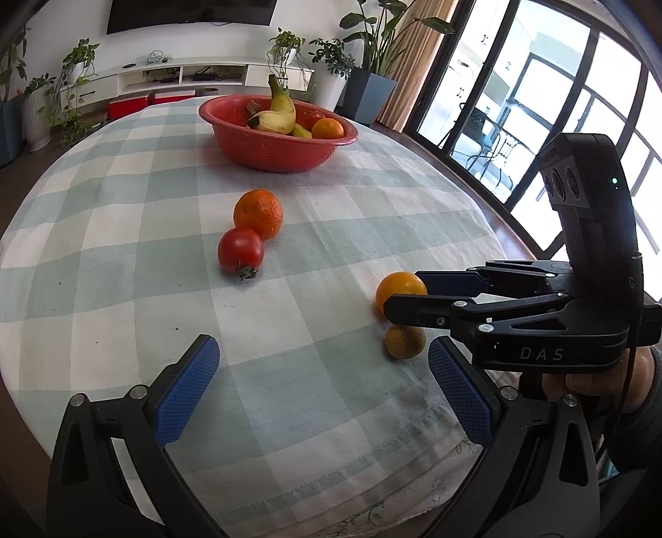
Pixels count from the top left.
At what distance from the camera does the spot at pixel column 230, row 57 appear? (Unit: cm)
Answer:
144.9 centimetres.
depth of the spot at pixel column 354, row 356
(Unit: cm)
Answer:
15.5 centimetres.
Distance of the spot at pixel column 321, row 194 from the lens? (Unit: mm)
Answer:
266 millimetres.
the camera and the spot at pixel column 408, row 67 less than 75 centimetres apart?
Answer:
No.
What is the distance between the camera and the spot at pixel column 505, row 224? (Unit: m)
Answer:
1.765 metres.
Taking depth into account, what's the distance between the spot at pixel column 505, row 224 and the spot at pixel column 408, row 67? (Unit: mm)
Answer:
1747 millimetres.
